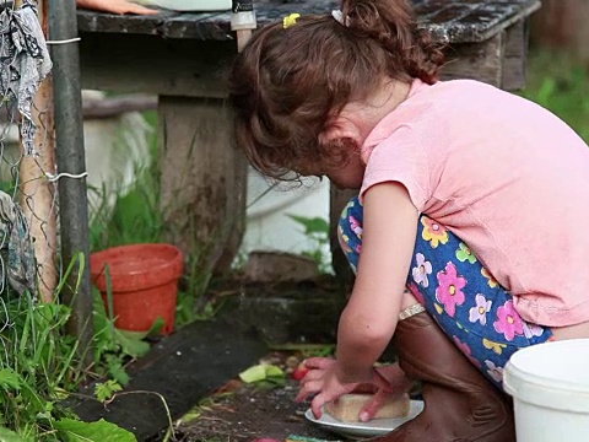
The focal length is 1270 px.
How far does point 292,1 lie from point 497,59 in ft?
2.18

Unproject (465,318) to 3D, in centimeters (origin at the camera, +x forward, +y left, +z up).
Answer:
(258, -35, -20)

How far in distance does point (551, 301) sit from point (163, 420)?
3.27 ft

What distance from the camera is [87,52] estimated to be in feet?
12.0

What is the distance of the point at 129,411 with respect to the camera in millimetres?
2933

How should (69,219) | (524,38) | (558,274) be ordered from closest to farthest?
(558,274) < (69,219) < (524,38)

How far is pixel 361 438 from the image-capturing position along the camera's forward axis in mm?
2883

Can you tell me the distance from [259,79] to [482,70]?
35.3 inches

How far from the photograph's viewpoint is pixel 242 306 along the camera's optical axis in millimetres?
3681

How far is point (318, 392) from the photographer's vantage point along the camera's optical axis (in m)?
2.86

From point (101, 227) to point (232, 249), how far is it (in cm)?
40

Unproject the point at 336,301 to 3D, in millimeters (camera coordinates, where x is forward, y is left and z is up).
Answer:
(3619, -120, -228)

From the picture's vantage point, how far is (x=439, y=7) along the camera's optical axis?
3.43 metres

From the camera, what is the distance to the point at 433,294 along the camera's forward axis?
2.59 metres

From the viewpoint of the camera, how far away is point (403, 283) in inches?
97.7

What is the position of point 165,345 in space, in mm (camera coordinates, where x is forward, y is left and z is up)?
(3399, 346, -333)

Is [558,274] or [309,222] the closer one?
[558,274]

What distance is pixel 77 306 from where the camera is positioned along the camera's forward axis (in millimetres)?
3100

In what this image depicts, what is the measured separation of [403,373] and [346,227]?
16.5 inches

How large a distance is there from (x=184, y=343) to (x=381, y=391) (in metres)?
0.73

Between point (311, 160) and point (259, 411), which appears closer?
point (311, 160)

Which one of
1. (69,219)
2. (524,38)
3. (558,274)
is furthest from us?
(524,38)

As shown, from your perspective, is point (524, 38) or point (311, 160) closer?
point (311, 160)
